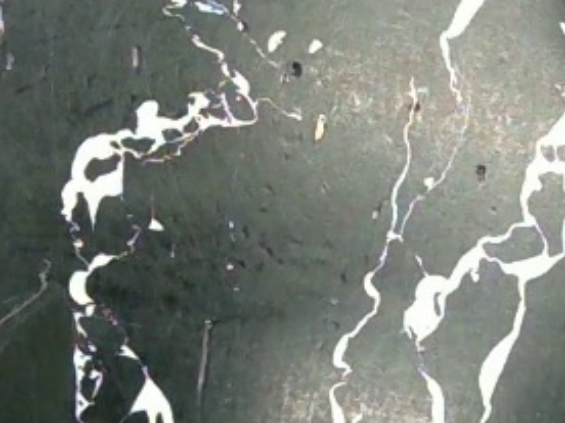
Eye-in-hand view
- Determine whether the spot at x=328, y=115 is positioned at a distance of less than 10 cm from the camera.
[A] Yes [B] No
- B
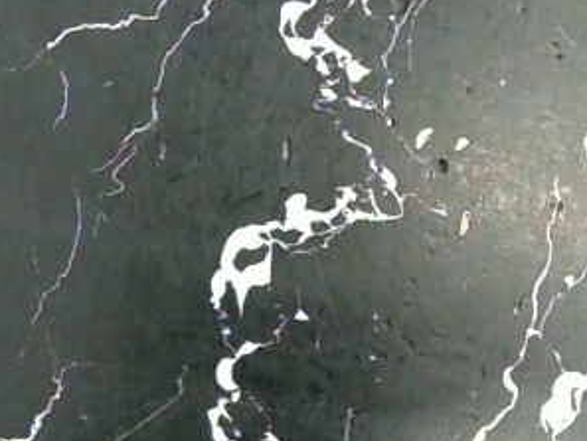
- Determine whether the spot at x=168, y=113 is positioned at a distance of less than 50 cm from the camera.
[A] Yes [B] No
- A
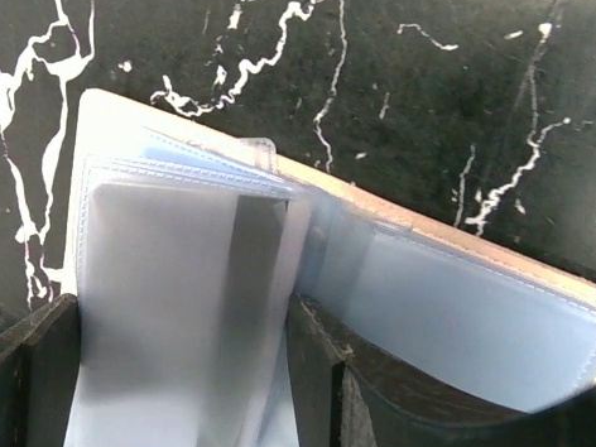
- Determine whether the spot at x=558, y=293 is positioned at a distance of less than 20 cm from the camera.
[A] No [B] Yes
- B
